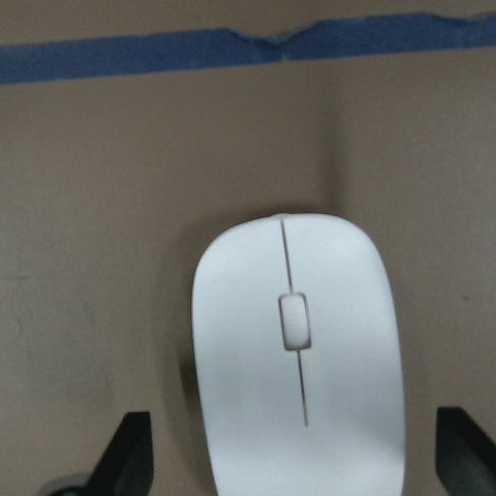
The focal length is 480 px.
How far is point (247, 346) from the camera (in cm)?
13.2
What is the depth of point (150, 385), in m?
0.160
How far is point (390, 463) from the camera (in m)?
0.144
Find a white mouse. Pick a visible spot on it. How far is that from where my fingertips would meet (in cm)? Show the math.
Where the fingertips would meet: at (291, 422), depth ≈ 16.0 cm
White mouse: at (298, 350), depth ≈ 13.3 cm
Ahead = object depth - fingertip depth = 13.3 - 16.0 = -2.7 cm
Right of the fingertips ≈ 0.0 cm
Down from the fingertips ≈ -3.0 cm
Distance = √(ahead² + right² + down²) = √((-2.7)² + 0.0² + (-3.0)²) = 4.0 cm
